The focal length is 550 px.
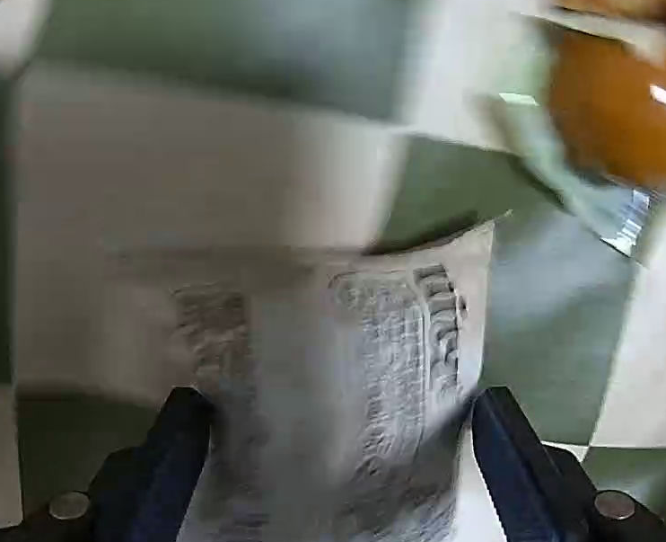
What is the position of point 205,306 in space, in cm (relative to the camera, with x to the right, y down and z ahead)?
(-2.4, 0.7, 10.3)

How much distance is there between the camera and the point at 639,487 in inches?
6.29

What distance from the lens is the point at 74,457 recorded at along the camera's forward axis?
10.7 centimetres

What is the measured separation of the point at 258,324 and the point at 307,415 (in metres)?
0.02

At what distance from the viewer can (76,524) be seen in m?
0.07

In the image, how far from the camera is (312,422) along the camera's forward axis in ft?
0.34

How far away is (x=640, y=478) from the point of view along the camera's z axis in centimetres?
15.8

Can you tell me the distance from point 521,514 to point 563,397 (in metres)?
0.06

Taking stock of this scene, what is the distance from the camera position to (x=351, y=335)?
0.10m

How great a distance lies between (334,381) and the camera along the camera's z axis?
0.10 metres

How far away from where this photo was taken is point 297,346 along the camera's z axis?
102mm

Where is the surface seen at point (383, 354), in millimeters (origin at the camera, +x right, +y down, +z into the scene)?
(10, 16, 106)

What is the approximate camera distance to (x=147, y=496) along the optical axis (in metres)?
0.08

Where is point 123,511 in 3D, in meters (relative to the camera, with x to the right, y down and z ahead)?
(-0.031, 0.036, 0.072)
